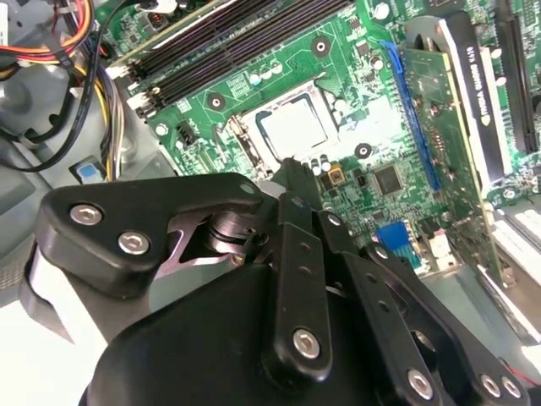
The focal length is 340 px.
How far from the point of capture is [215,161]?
0.244 m

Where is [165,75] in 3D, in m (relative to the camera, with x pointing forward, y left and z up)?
(0.215, 0.067, 0.081)

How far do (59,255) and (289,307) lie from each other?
49 mm

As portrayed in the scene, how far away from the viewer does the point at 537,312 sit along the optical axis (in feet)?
0.596

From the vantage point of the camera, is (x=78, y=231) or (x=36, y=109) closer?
(x=78, y=231)

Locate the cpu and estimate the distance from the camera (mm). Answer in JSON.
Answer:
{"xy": [293, 128], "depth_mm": 224}

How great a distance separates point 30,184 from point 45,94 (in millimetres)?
71

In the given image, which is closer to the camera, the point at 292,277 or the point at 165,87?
the point at 292,277

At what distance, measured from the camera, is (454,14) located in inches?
5.43

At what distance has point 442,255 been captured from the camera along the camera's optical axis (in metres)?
0.245

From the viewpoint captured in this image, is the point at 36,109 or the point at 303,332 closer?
the point at 303,332

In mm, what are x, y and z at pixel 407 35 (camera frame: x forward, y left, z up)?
(178, -74, 89)

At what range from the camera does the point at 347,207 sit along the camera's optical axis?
10.17 inches

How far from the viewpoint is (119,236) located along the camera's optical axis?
0.073 m

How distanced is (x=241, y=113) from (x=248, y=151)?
2.7cm

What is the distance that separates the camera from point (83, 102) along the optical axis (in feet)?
0.695

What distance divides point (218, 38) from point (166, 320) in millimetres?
185

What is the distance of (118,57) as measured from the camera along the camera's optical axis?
212 millimetres
